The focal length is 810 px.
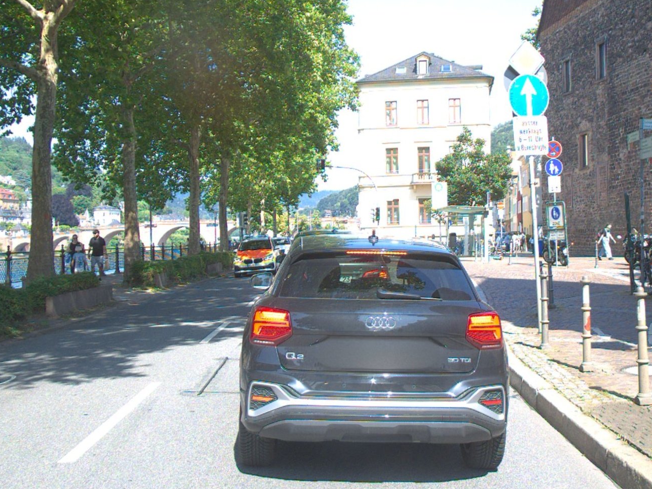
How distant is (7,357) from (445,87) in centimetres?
5997

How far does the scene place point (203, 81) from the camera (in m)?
35.7

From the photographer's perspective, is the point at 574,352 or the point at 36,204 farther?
the point at 36,204

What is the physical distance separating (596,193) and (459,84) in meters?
23.9

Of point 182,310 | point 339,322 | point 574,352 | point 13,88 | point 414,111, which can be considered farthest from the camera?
point 414,111

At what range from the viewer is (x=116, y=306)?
1998 cm

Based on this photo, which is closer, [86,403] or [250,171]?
[86,403]

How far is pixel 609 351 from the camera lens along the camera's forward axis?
9.02 meters

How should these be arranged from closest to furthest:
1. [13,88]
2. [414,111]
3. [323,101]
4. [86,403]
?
[86,403] < [13,88] < [323,101] < [414,111]

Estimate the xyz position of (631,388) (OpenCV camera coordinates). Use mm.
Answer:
(2654, 1191, 6987)

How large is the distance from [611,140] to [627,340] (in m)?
37.5

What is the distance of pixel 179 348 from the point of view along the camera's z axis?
1106 centimetres

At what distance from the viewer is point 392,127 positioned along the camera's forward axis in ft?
226

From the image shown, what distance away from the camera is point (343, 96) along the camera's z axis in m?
38.9

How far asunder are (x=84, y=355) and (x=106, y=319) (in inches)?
240

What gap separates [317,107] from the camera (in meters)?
39.3

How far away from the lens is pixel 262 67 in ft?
110

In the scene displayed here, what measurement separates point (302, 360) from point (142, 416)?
8.68ft

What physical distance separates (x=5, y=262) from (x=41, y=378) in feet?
54.5

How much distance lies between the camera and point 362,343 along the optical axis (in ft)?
16.2

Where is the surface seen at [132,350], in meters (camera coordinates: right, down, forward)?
(-2.67, 1.40, 11.31)

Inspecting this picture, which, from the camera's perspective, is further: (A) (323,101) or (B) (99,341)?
(A) (323,101)

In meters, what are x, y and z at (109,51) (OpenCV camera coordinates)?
(-5.62, -4.78, 21.32)
